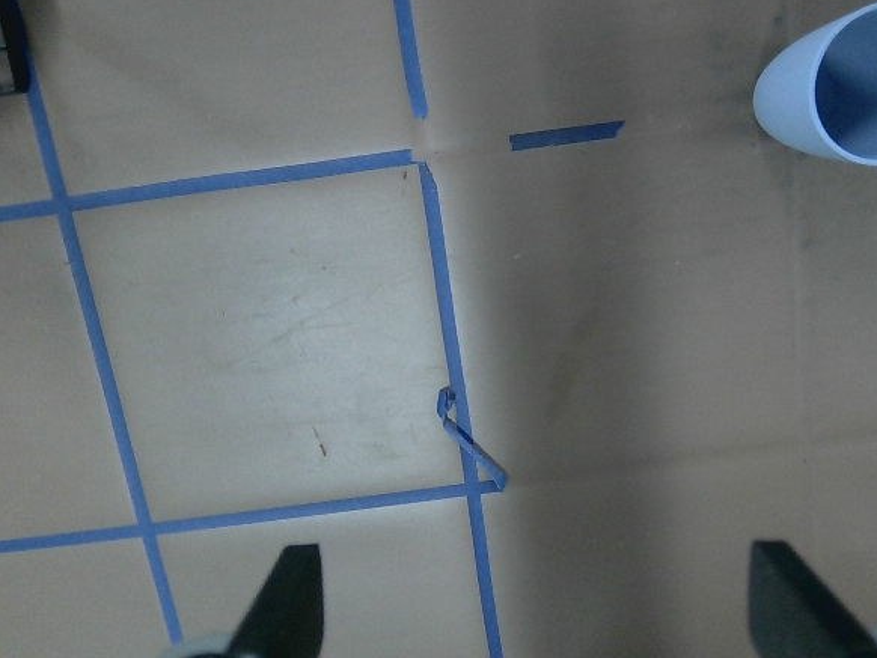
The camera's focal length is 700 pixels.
> Is the gripper going to be short of the blue cup located at (x=867, y=89) even after moving 100 millimetres in the direction it points? True or false?
True.
> In the image from the wrist camera, what shift lines the gripper up on the blue cup located at (x=867, y=89)?
Right 213 millimetres and up 154 millimetres.
